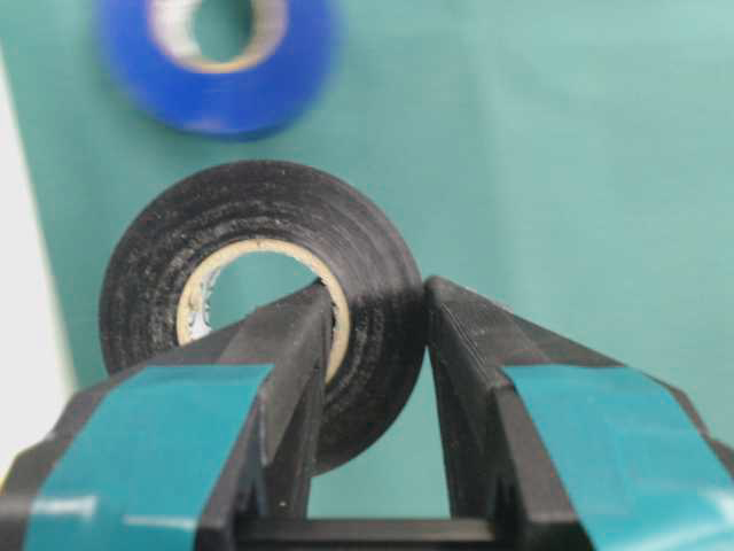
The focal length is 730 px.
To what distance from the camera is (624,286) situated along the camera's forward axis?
0.241 metres

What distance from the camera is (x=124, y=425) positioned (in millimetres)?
79

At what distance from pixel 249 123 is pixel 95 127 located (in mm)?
57

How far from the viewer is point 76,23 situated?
0.799 ft

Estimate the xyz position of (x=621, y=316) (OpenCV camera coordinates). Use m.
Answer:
(0.088, 0.015, 0.241)

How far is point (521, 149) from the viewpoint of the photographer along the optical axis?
24.2 cm

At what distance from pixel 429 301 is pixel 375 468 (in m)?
0.122

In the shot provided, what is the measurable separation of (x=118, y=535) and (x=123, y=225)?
0.189 m

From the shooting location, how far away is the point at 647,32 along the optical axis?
0.794 feet

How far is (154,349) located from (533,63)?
0.166m

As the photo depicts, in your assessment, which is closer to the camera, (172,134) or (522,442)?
(522,442)

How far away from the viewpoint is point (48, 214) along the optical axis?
0.244m

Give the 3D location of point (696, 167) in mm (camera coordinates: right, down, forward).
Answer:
(113, -34, 241)

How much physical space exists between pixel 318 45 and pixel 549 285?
10.8 cm

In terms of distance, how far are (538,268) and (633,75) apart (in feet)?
0.235

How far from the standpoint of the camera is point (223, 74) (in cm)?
22.7

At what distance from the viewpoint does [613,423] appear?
0.249ft

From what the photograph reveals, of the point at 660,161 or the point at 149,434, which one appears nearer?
the point at 149,434

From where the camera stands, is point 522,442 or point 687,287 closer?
point 522,442

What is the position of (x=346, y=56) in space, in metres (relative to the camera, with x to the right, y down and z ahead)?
(-0.003, -0.071, 0.243)

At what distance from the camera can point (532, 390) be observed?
8.3cm
